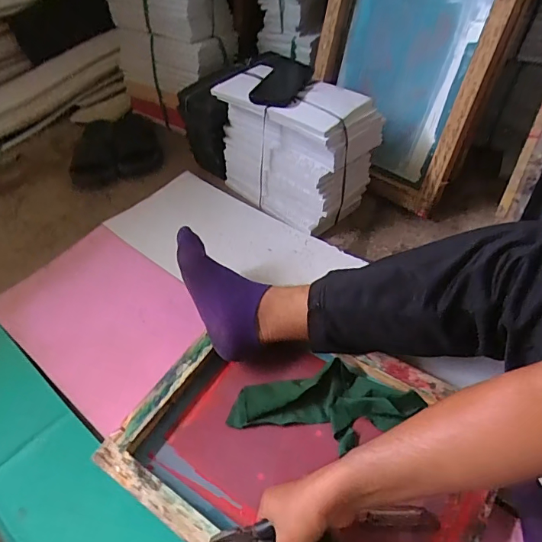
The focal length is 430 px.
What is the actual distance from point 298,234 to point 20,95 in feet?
2.992

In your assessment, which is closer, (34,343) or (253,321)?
(253,321)

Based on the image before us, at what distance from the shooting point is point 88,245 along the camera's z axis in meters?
0.882

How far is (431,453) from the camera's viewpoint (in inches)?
16.17

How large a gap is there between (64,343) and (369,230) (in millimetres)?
615

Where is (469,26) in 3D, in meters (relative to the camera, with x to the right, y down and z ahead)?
(0.344, -0.425, 0.753)

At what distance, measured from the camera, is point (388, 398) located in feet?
2.038

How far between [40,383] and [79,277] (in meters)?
0.216

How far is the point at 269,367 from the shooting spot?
673 millimetres

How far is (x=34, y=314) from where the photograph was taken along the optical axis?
788 millimetres

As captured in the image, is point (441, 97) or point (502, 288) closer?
point (502, 288)

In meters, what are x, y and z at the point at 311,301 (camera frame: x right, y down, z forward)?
(0.058, 0.044, 0.632)

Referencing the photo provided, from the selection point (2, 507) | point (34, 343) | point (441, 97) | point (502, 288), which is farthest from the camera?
point (441, 97)

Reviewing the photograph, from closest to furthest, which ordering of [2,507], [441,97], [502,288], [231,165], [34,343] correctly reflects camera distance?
1. [502,288]
2. [2,507]
3. [34,343]
4. [441,97]
5. [231,165]

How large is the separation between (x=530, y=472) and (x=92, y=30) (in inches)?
49.03

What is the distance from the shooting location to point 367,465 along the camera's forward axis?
0.438 metres

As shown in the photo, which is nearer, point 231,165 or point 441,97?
point 441,97

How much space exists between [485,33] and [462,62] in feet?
0.185

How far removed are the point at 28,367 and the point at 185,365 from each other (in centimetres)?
27.7

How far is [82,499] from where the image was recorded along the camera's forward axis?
585mm

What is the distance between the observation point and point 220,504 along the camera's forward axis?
1.886 feet

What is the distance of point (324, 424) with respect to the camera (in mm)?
624

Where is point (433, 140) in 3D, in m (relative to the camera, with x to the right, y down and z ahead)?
(0.321, -0.257, 0.855)
